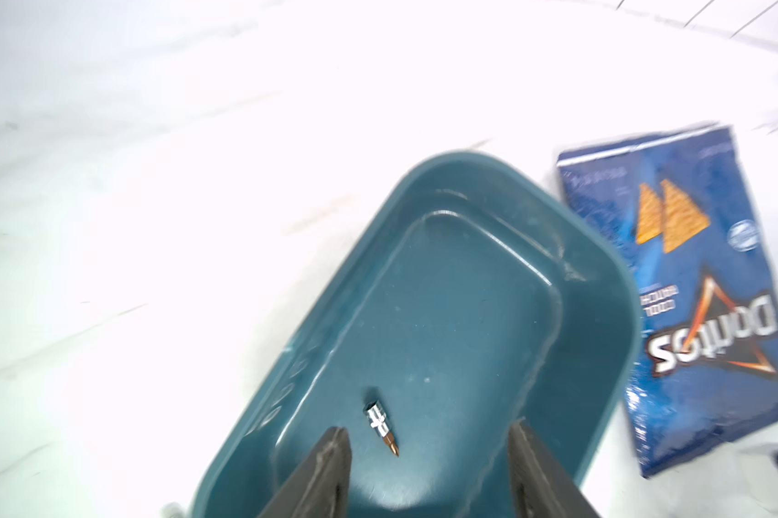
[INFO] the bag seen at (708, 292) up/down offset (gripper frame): Down 4.0 centimetres
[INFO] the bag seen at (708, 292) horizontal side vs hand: Right
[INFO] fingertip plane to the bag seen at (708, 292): 14.0 centimetres
